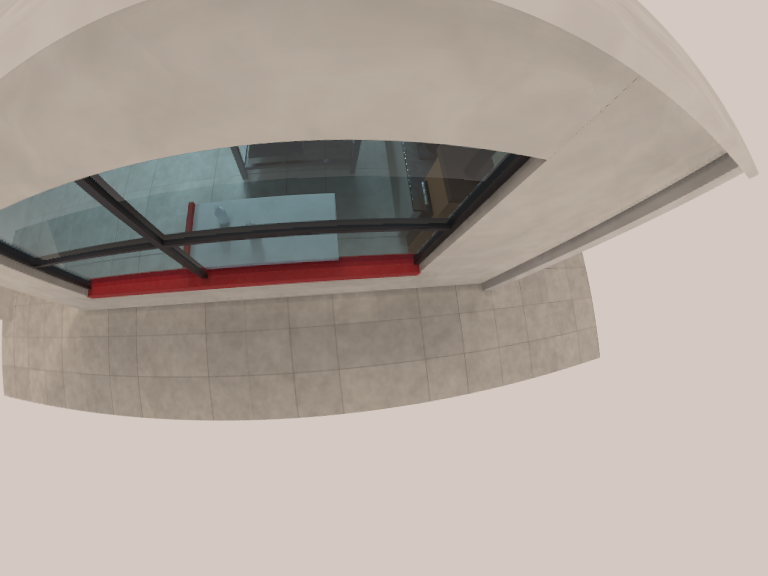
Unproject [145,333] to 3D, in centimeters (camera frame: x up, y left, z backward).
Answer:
(-54.3, 284.8, -286.4)

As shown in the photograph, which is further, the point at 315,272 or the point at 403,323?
the point at 403,323

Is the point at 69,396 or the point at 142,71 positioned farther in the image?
the point at 69,396

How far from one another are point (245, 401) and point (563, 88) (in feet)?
11.794

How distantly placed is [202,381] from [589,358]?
209.41 inches

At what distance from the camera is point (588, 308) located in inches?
161.92

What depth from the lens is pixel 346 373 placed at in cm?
325.7

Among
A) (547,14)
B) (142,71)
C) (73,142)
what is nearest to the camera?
(547,14)

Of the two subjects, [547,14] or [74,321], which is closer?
[547,14]

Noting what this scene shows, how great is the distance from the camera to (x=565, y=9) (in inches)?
12.38

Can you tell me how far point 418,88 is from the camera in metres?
0.715

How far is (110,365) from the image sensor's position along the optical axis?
2.660 meters

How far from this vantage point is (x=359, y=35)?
52.5cm

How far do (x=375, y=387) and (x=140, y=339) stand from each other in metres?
2.903

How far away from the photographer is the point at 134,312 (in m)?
2.877

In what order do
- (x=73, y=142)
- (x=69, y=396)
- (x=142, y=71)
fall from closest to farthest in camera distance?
1. (x=142, y=71)
2. (x=73, y=142)
3. (x=69, y=396)

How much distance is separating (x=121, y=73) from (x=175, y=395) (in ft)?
11.287

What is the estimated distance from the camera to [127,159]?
28.39 inches

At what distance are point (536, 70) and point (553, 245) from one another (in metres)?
2.057

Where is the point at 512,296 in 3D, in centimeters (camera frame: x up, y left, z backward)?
(-11.4, -171.9, -385.9)

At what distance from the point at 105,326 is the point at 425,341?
4.095 m

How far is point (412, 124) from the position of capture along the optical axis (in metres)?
0.870

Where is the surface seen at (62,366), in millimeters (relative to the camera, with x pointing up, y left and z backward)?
(-1079, 4418, -2436)
